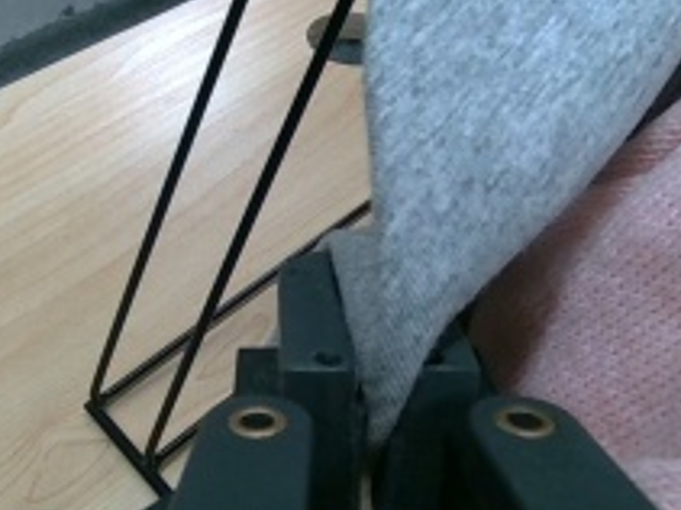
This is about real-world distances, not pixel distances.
Straight-line distance, the spot at (424, 14) to the spot at (498, 201): 2.5 cm.
Straight-line distance, the spot at (185, 179) to the spot at (62, 301): 7.9 cm.
Straight-line distance, the spot at (317, 33) to the spot at (33, 447): 26.1 cm.
The spot at (317, 33) appears at a camera distance of 38.5 cm.
